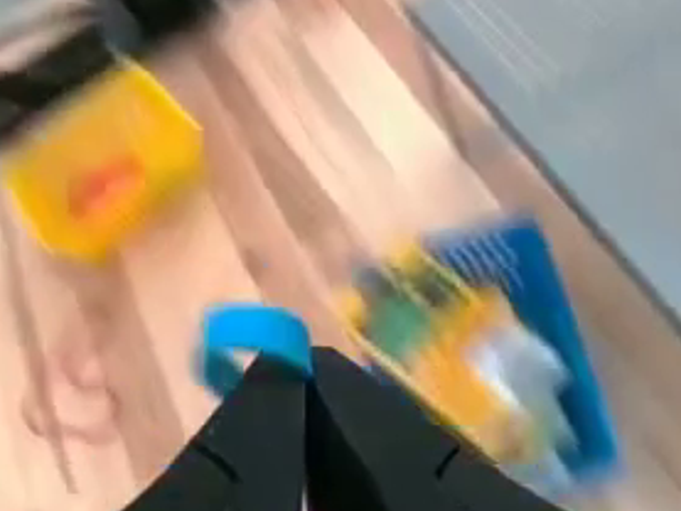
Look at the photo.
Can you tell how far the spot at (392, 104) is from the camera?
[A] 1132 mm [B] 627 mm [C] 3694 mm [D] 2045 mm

[B]

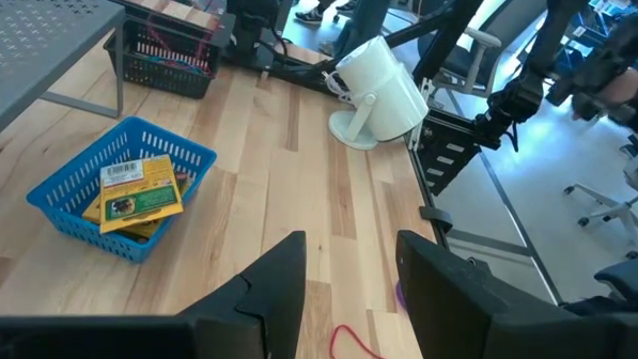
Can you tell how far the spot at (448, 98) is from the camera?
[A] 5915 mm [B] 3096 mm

[B]

